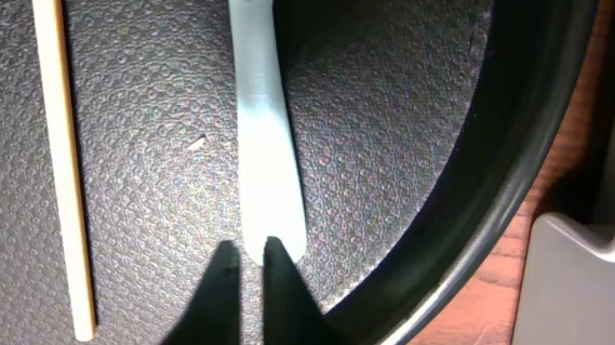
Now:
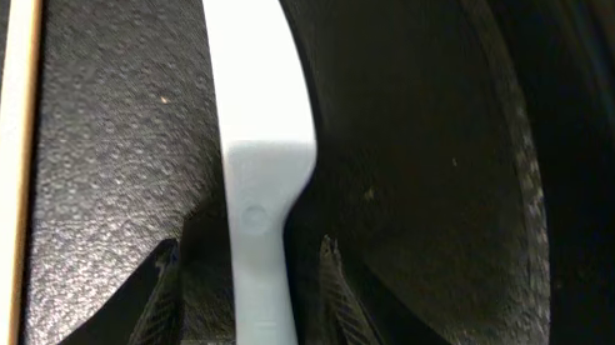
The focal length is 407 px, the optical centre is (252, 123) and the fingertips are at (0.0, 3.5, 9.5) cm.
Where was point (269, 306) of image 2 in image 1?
[260, 62]
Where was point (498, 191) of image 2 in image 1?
out of view
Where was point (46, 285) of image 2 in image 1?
[88, 55]
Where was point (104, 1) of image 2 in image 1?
out of view
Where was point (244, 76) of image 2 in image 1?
out of view
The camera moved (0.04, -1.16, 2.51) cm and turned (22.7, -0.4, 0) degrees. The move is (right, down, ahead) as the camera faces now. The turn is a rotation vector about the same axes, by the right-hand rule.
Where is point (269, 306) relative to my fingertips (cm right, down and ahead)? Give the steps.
Match in image 1: (260, 62)
Lens distortion: small
With the camera's turn undone = (260, 62) rotated by (-22.7, 0.4, 0) degrees = (263, 226)
Parallax in y = 226 - 306 = -80 px
Pixels from centre = 226 - 123 = 103 px
Depth = (focal length · move down - pixels from centre · move ahead) / parallax = (407 · (-1.16) - 103 · 2.51) / (-80) = (-472.12 - 258.53) / (-80) = -730.65 / (-80) = 9.1 cm
Right of the camera = (x - centre x) · depth / focal length = (269 - 252) · 9.1 / 407 = 0.4 cm
Down from the camera = (y - centre y) · depth / focal length = (306 - 123) · 9.1 / 407 = 4.1 cm
From the fingertips = (right, down, depth) - fingertips = (0.4, 4.1, 9.1) - (0.0, 3.5, 9.5) = (0.4, 0.6, -0.4) cm
Between the fingers? yes
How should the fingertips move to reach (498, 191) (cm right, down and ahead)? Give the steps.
Match in image 1: out of view, so can't triangulate
Depth ≈ 9.8 cm
Right of the camera = (x - centre x) · depth / focal length = (498 - 252) · 9.8 / 407 = 5.9 cm
Down from the camera = (y - centre y) · depth / focal length = (191 - 123) · 9.8 / 407 = 1.6 cm
From the fingertips = (right, down, depth) - fingertips = (5.9, 1.6, 9.8) - (0.0, 3.5, 9.5) = (5.9, -1.9, 0.3) cm
Between the fingers? no
